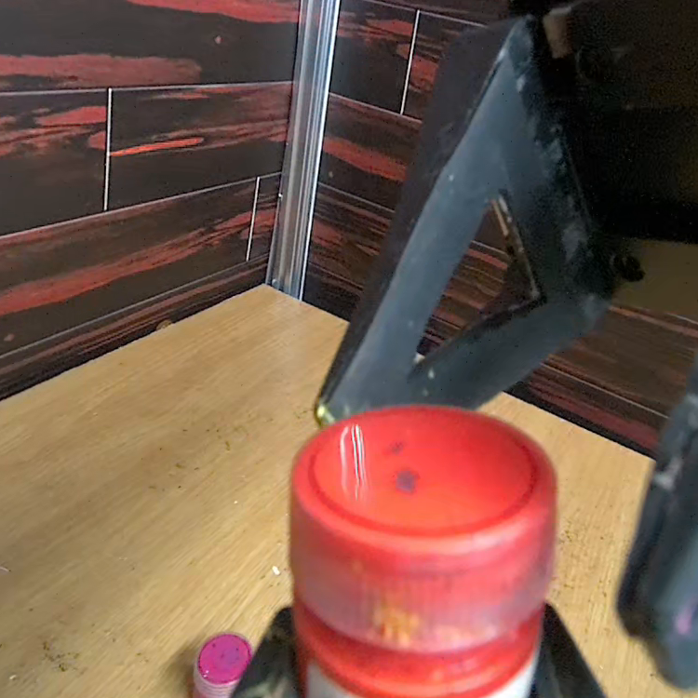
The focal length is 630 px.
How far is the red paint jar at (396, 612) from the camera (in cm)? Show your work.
Real span ≈ 2.8 cm
Edges: (295, 610), (541, 616)
Span in pixels = √((541 − 295)² + (616 − 610)²) = 246 px
Distance = focal length × real span / span in pixels = 630 × 2.8 / 246 = 7.2 cm
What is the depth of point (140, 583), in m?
0.428
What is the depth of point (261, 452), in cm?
56.6
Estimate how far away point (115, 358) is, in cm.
64.7
